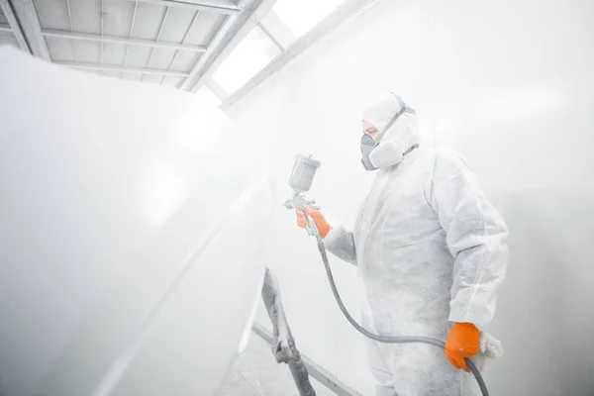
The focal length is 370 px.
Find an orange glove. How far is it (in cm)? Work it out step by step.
Pixel: (462, 345)
Edges: (455, 367), (468, 323)
Size in the image = √((468 − 455)² + (367 − 323)²) = 46 px
Real size ≈ 15.4 cm
Depth = focal length × real size ÷ size in the image = 370 × 15.4 ÷ 46 = 123.9 cm
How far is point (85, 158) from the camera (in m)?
0.683
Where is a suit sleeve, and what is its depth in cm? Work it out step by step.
Pixel: (470, 241)
Edges: (454, 157), (484, 326)
Size in the image = √((484 − 454)² + (326 − 157)²) = 172 px
Real size ≈ 59.2 cm
Depth = focal length × real size ÷ size in the image = 370 × 59.2 ÷ 172 = 127.3 cm
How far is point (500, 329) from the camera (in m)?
1.515
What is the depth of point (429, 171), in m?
1.449
